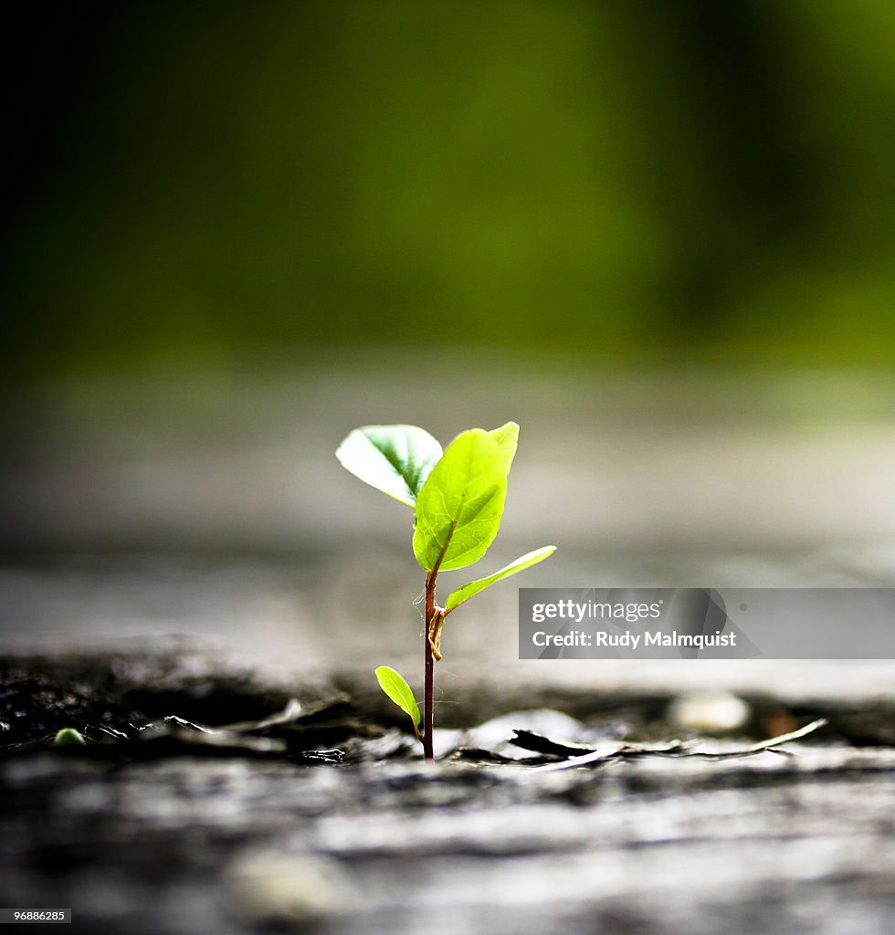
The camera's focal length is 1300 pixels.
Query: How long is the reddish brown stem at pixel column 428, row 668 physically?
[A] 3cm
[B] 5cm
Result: A
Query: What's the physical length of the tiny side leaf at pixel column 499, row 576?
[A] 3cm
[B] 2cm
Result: B
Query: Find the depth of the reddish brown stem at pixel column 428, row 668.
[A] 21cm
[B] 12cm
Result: A
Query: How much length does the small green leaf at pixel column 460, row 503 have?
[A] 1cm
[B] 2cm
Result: B
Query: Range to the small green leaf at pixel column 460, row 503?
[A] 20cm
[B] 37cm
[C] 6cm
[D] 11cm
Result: A
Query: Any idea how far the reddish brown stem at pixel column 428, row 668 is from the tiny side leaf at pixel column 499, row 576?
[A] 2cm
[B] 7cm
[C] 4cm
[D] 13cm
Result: A
